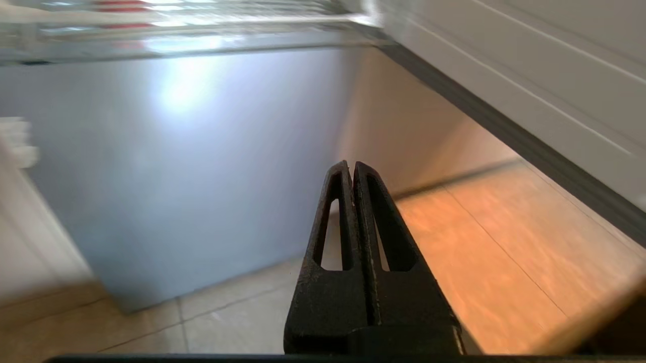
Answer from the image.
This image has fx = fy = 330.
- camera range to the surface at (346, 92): 27.3 in
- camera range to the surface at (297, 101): 25.8 in
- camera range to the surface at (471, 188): 59.0 in
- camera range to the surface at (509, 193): 59.3 in
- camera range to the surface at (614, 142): 11.5 in
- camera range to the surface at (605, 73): 11.2 in
